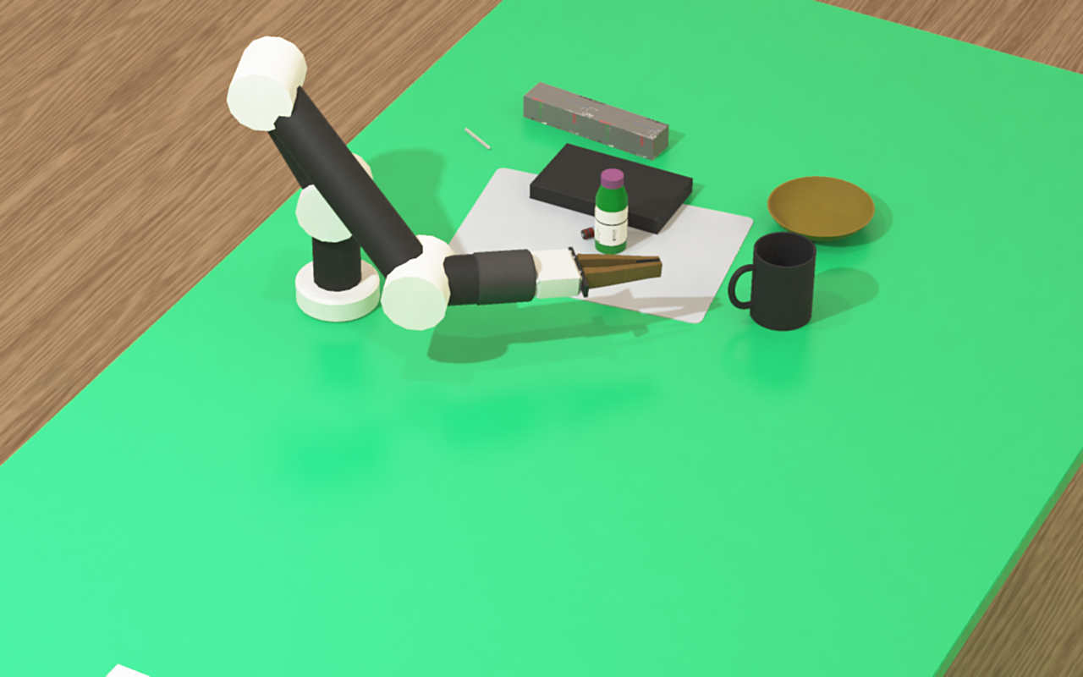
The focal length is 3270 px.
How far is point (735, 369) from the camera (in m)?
4.214
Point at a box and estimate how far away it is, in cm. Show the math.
Pixel: (596, 121)
Edges: (523, 97), (668, 145)
Span in pixels = sqrt((668 - 523)^2 + (145 - 97)^2) = 153 px
True span: about 22.3 cm
Distance = focal length * true span / span in pixels = 3270 * 22.3 / 153 = 476.6 cm
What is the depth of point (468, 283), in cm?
413.2
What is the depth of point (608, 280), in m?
4.191
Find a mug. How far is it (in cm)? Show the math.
Pixel: (779, 281)
Edges: (767, 328), (774, 232)
Span in pixels = sqrt((774 - 767)^2 + (328 - 232)^2) = 96 px
True span: about 12.7 cm
Distance = focal length * true span / span in pixels = 3270 * 12.7 / 96 = 432.6 cm
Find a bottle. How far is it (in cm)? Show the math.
Pixel: (611, 213)
Edges: (611, 168), (611, 254)
Span in pixels = 254 - 168 = 86 px
True span: about 12.2 cm
Distance = focal length * true span / span in pixels = 3270 * 12.2 / 86 = 463.9 cm
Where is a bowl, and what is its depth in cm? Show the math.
Pixel: (821, 207)
Edges: (768, 208), (874, 208)
Span in pixels = 874 - 768 = 106 px
True span: about 14.4 cm
Distance = focal length * true span / span in pixels = 3270 * 14.4 / 106 = 444.2 cm
